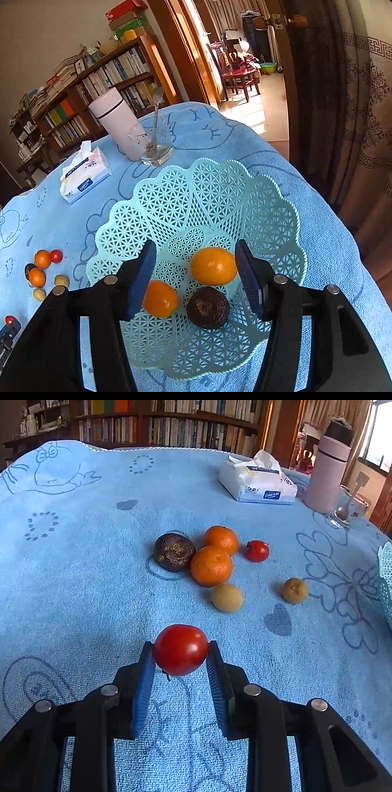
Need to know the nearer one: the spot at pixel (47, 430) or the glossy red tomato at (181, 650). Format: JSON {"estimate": "glossy red tomato at (181, 650)"}
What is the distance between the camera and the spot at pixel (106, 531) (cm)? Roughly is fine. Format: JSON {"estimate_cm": 25}
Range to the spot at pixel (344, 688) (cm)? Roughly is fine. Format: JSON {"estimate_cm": 16}
